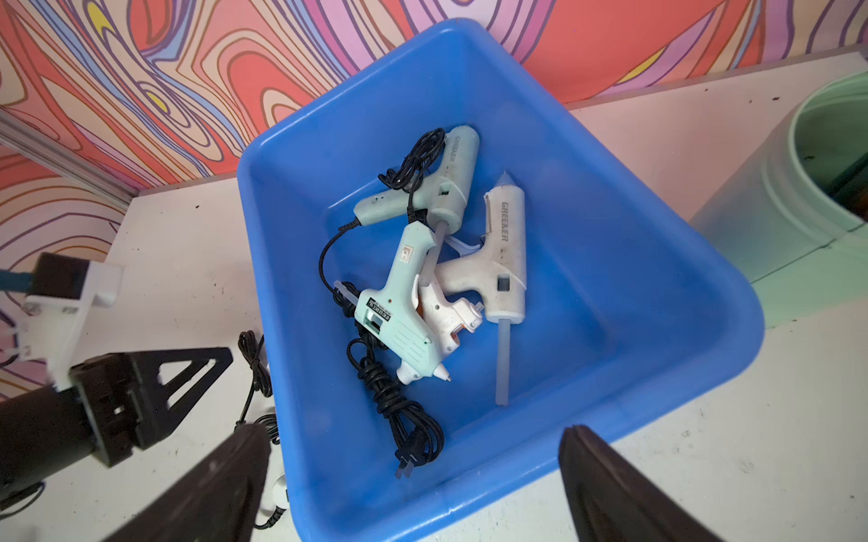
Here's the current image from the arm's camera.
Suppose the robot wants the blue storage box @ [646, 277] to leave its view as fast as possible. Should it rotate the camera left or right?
Left.
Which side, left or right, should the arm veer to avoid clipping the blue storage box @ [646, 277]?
Left.
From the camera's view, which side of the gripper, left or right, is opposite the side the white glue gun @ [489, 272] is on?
Left.
